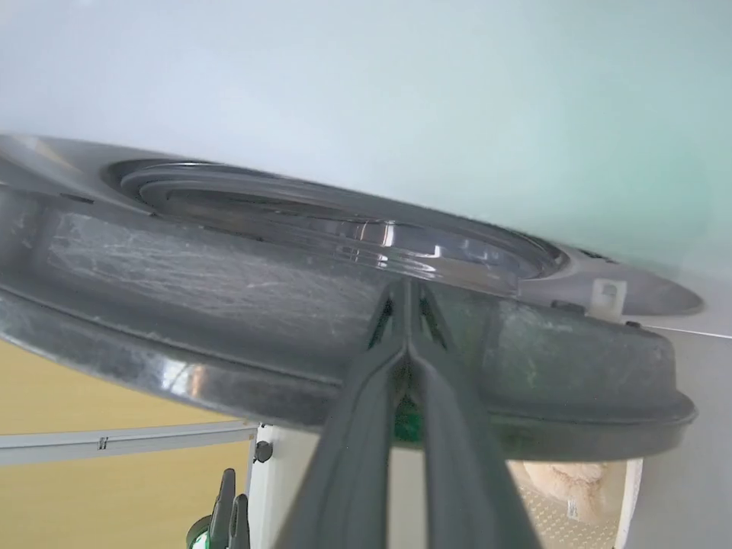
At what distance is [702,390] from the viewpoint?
0.47 meters

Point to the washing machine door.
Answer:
(180, 297)

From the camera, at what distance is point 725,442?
439 millimetres

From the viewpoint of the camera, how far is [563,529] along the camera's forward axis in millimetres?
490

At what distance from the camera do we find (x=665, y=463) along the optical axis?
48.4 cm

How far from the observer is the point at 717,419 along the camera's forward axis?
44.9cm

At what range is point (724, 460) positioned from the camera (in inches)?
17.18
